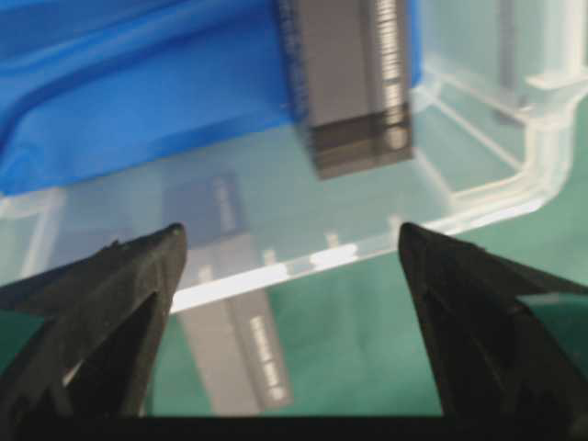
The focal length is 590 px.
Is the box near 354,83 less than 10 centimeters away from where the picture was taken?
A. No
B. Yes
A
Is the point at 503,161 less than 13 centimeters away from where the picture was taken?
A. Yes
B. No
B
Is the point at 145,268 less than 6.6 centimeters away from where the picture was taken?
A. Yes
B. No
B
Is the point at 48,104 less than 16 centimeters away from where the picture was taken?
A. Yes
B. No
B
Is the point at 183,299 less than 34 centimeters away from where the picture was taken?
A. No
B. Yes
B
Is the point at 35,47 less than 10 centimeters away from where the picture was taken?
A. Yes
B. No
B
